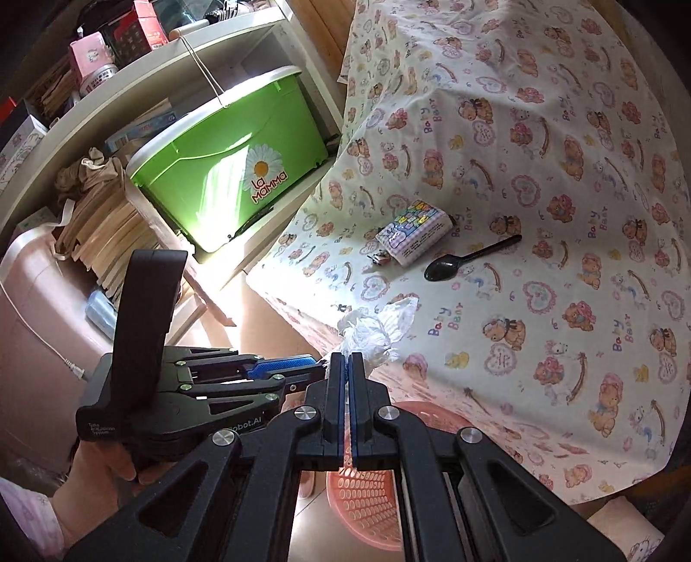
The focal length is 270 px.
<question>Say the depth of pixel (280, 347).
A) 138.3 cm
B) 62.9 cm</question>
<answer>B)</answer>
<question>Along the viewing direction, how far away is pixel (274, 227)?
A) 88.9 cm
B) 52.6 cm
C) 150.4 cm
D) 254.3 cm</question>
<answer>B)</answer>
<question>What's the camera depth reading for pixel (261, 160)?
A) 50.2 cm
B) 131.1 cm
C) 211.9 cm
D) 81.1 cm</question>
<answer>A)</answer>
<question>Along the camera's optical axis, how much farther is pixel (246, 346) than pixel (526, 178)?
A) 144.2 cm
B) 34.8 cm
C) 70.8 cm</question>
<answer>B)</answer>
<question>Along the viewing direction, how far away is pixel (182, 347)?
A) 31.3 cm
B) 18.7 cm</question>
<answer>B)</answer>
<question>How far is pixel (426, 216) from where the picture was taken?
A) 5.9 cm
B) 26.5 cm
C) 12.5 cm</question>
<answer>B)</answer>
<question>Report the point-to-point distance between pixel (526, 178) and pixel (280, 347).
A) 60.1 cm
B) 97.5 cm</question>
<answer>A)</answer>
